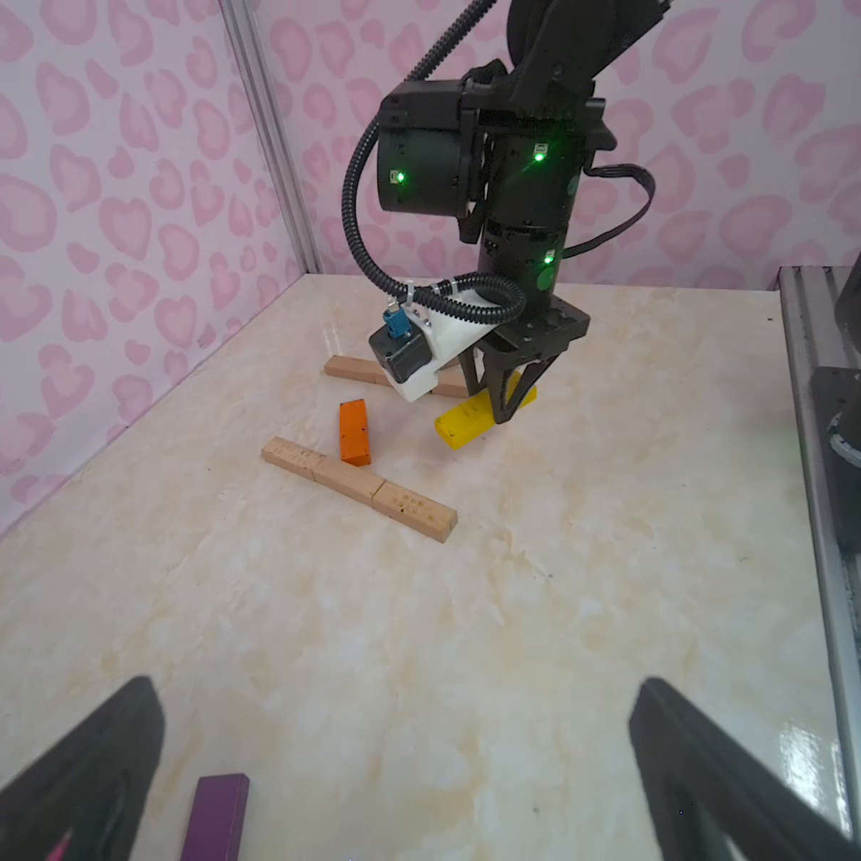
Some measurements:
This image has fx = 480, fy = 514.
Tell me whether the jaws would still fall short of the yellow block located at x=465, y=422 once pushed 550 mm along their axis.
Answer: no
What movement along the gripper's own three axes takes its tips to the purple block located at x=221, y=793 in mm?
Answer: Head 104 mm to the left, 228 mm down and 104 mm forward.
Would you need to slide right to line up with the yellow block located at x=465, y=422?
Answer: yes
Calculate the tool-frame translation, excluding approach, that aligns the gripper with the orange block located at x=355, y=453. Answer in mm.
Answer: To line the gripper up with the orange block located at x=355, y=453 in its own frame, it should move 40 mm to the left and 154 mm down.
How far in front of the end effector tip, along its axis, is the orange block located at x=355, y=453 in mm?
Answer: 361 mm forward.
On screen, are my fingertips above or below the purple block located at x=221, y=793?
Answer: In the picture, the fingertips are above the purple block located at x=221, y=793.
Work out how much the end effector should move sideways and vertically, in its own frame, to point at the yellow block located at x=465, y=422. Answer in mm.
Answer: The alignment correction needed for the yellow block located at x=465, y=422 in the gripper's frame is 61 mm to the right and 98 mm down.
